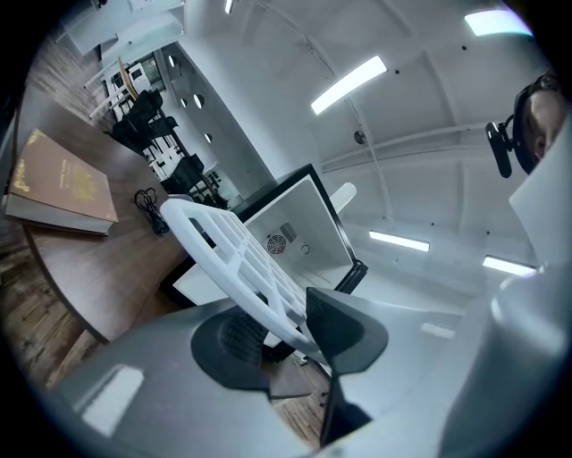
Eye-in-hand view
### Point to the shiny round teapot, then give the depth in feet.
I can't find the shiny round teapot in this picture.

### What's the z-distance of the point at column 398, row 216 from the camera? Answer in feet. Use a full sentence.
Looking through the camera, the point at column 398, row 216 is about 7.4 ft away.

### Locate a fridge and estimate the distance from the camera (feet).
column 299, row 237, 1.9 ft

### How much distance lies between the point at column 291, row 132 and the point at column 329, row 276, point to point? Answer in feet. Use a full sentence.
The estimated distance from the point at column 329, row 276 to the point at column 291, row 132 is 9.7 ft.

